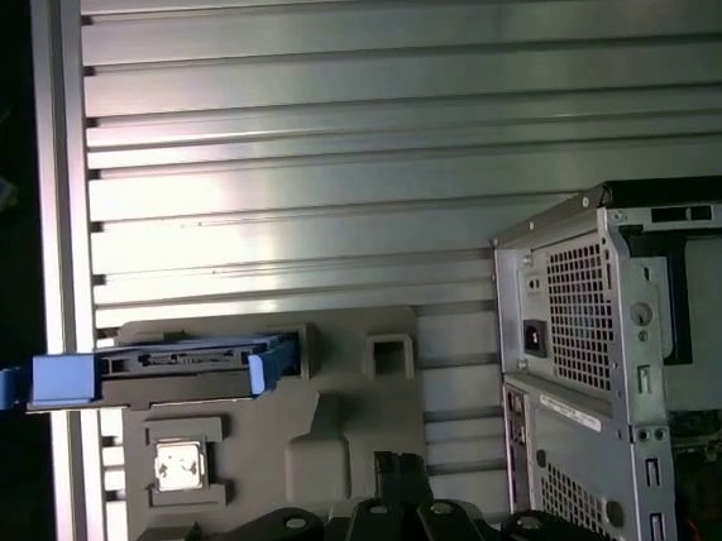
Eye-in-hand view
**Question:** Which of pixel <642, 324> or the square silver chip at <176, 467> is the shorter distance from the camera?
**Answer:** Pixel <642, 324>

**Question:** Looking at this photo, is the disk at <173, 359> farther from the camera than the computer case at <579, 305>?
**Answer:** No

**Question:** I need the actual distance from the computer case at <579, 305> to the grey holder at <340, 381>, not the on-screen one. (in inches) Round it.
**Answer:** 7 inches

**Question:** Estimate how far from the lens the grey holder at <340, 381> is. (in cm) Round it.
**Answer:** 36 centimeters

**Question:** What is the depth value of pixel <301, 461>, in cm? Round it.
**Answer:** 22 centimeters

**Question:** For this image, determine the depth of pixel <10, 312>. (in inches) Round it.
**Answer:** 46 inches

